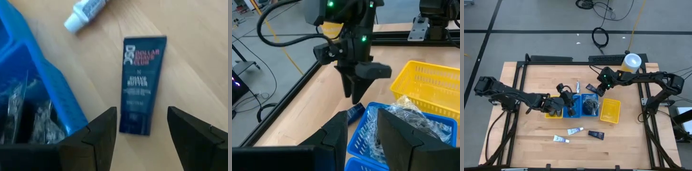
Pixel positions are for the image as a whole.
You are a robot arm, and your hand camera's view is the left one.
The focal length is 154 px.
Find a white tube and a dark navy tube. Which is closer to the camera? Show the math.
White tube: at (84, 11), depth ≈ 16.8 cm
Dark navy tube: at (141, 83), depth ≈ 13.7 cm
Depths: 13.7 < 16.8
Closer to the camera: dark navy tube
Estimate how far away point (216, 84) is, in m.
0.137
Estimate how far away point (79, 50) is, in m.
0.185
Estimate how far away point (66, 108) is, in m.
0.123
